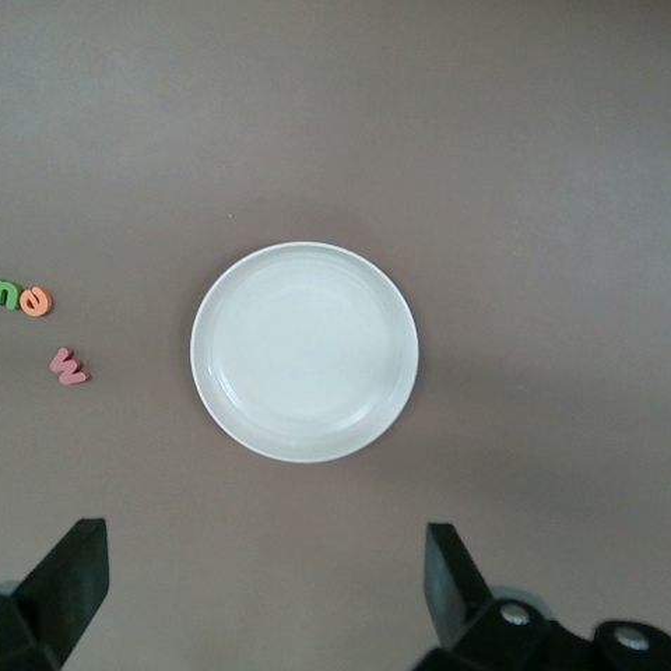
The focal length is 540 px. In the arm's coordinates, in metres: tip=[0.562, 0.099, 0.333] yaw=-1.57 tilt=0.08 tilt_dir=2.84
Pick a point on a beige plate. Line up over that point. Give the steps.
Beige plate: pixel (304, 351)
Where the gripper would land: (299, 334)
Gap right in the image ≈ 0.003 m
Gap up in the image ≈ -0.016 m
Image right, in the arm's axes = (cos(yaw), sin(yaw)) = (cos(-1.57), sin(-1.57)) = (0.001, -1.000)
Image up, in the arm's axes = (-sin(yaw), cos(yaw)) = (1.000, 0.001)
Move = gap right * image right + gap up * image up = 0.003 * (0.001, -1.000) + (-0.016) * (1.000, 0.001) = (-0.016, -0.003) m
New position = tip + move = (0.562, 0.099) + (-0.016, -0.003) = (0.546, 0.096) m
Length of the move = sqrt((-0.016)^2 + (-0.003)^2) = 0.016 m
Lined up before moving (within 0.02 m)? 0.016 < 0.02, so yes
